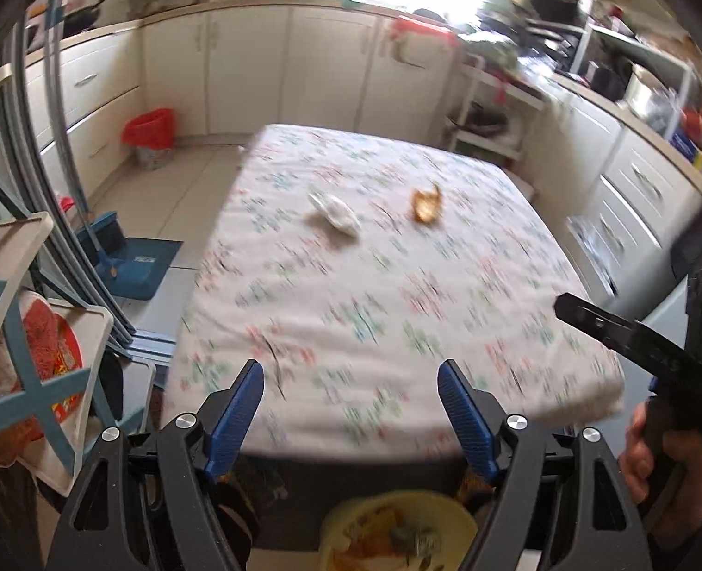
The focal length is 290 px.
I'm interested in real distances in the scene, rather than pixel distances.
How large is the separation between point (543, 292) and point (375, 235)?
227 millimetres

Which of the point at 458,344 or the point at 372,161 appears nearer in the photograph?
the point at 458,344

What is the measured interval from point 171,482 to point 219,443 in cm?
2.1

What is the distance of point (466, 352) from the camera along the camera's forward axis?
0.228 metres

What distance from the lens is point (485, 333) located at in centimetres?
24.6

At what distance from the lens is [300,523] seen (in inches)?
16.22

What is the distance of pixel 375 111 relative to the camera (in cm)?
114.6

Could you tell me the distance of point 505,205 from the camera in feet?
1.402

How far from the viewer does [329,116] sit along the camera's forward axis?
3.819 feet

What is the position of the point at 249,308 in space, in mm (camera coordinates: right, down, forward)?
(-81, 18, 217)

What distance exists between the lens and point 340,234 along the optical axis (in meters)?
0.297

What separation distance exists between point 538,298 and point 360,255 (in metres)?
0.223

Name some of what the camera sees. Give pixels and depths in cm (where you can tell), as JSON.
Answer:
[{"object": "crumpled white tissue", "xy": [336, 211], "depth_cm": 29.9}, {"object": "floral tablecloth", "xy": [374, 304], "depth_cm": 24.7}, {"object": "blue dustpan", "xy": [129, 262], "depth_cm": 64.0}, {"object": "yellow bin", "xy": [397, 540]}, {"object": "folding rack", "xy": [32, 359]}, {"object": "red-lined waste basket", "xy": [150, 137], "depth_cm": 90.4}]

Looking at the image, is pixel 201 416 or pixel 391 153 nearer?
pixel 201 416

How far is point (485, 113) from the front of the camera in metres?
0.961

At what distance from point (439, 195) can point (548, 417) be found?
0.996 feet

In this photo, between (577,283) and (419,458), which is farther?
(577,283)

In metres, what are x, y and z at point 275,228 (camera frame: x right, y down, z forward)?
(-0.079, -0.060, 0.285)
